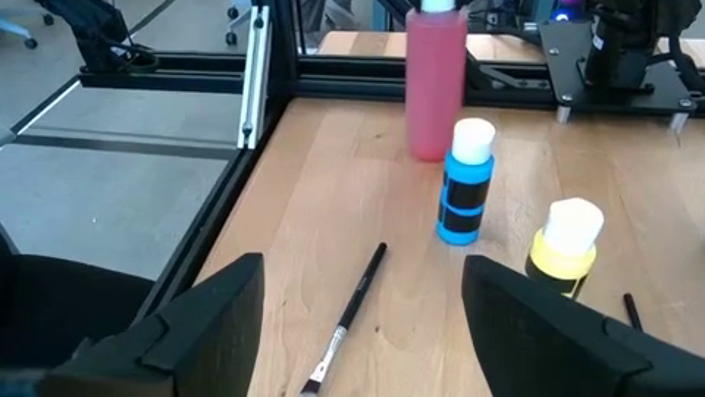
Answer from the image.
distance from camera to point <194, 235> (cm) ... 39.8
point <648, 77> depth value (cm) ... 51.2
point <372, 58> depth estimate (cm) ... 58.3
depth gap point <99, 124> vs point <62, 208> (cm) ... 40.4
